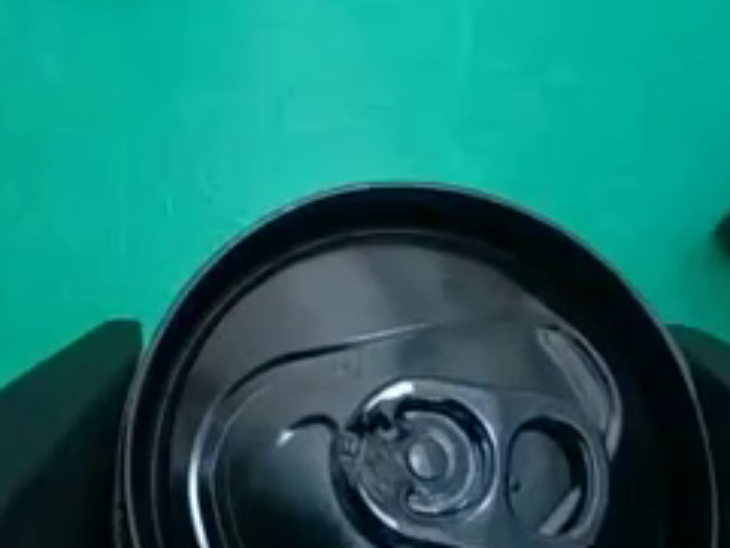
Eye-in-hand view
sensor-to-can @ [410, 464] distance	8.7 centimeters
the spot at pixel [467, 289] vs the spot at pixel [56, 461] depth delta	2.2 centimeters
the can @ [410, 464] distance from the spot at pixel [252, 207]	21.8 centimeters
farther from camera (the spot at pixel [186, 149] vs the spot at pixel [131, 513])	the spot at pixel [186, 149]
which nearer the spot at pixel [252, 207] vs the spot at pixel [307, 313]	the spot at pixel [307, 313]
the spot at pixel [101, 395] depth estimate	8.6 centimeters
